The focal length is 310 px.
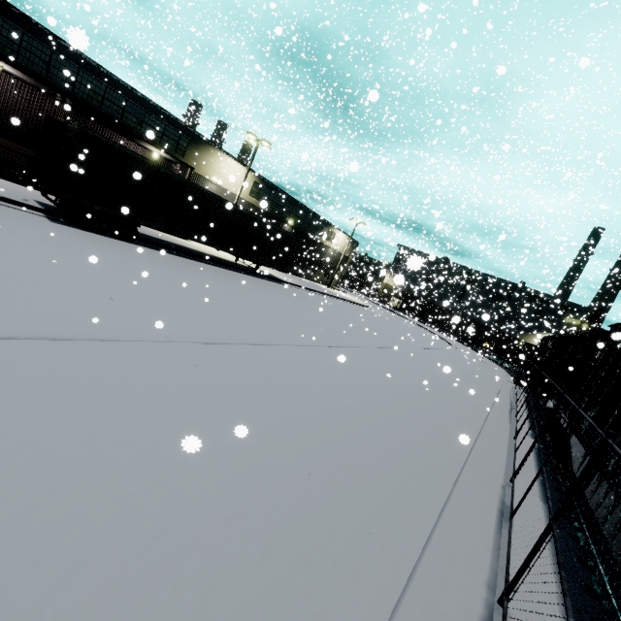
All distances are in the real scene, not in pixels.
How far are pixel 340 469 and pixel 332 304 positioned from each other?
890 inches

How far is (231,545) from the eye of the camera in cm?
265

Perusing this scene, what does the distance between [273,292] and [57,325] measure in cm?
1387

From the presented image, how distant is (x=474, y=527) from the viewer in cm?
495

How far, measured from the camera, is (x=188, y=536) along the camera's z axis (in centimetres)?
258

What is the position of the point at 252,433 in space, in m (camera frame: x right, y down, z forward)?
(-0.79, 1.69, 4.27)

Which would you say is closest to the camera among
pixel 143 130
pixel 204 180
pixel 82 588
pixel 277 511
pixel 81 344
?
pixel 82 588

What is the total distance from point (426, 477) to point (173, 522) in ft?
13.3

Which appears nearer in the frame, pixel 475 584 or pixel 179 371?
pixel 475 584

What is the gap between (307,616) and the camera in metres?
2.38

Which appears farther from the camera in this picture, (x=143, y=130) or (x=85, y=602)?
(x=143, y=130)

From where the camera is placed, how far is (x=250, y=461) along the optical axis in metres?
3.72

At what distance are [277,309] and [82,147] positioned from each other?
992cm

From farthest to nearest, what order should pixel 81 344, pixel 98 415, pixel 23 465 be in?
pixel 81 344 → pixel 98 415 → pixel 23 465

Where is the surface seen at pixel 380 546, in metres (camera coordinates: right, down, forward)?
(0.75, 2.53, 3.33)

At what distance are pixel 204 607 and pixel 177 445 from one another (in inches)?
63.0

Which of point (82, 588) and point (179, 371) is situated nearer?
point (82, 588)

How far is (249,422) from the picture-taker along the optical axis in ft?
14.6

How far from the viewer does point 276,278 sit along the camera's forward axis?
24828 millimetres

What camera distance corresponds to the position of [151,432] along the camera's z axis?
11.5ft

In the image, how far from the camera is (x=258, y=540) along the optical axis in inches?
110

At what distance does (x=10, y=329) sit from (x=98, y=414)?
2022 millimetres

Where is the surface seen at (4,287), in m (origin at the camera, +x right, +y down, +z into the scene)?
(-5.70, -0.42, 5.78)
